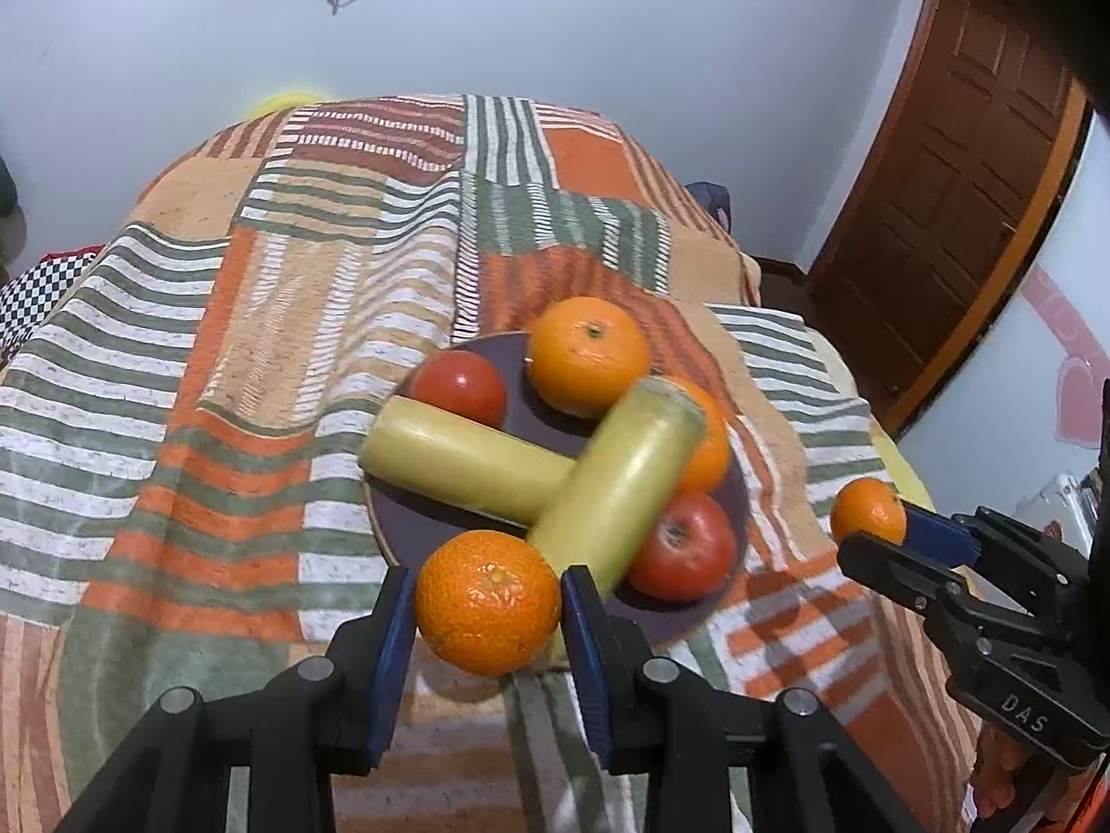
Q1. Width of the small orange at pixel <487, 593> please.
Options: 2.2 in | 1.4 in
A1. 1.4 in

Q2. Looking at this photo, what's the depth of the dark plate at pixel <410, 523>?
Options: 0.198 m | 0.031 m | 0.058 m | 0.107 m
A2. 0.198 m

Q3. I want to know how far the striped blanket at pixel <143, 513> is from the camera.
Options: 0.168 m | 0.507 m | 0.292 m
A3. 0.168 m

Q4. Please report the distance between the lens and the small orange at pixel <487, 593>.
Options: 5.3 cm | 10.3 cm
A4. 10.3 cm

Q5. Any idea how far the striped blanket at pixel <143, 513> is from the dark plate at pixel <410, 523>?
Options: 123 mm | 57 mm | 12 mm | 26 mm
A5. 123 mm

